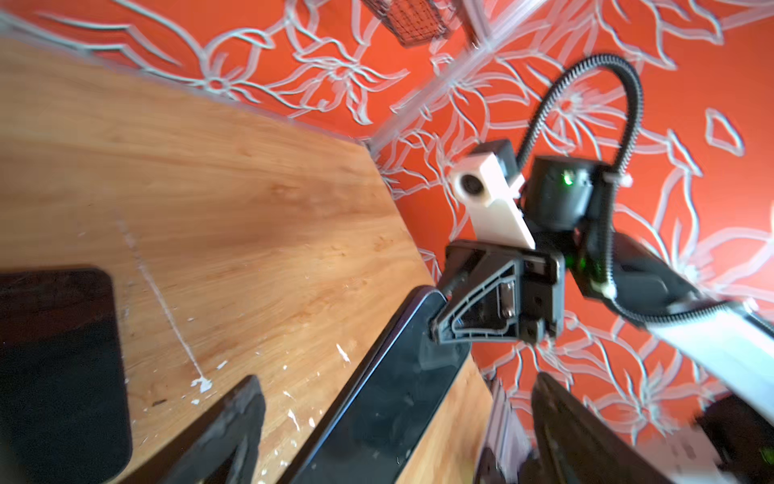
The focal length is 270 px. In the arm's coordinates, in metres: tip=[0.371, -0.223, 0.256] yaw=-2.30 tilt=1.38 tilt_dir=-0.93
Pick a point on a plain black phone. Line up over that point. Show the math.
Plain black phone: at (358, 447)
Going straight down, the gripper lands at: (157, 479)
Gap right in the picture: about 0.052 m
Gap up in the picture: about 0.001 m
Picture right, in the arm's axes = (cos(yaw), sin(yaw)) = (cos(-2.30), sin(-2.30)) = (-0.666, -0.746)
Picture up, in the arm's axes = (-sin(yaw), cos(yaw)) = (0.746, -0.666)
Move = gap right * picture right + gap up * picture up = 0.052 * (-0.666, -0.746) + 0.001 * (0.746, -0.666) = (-0.034, -0.039) m
New position = tip + move = (0.371, -0.223) + (-0.034, -0.039) = (0.337, -0.262) m
Distance to move = sqrt((-0.034)^2 + (-0.039)^2) = 0.052 m
Lined up already (within 0.02 m)? 0.052 >= 0.02, so no
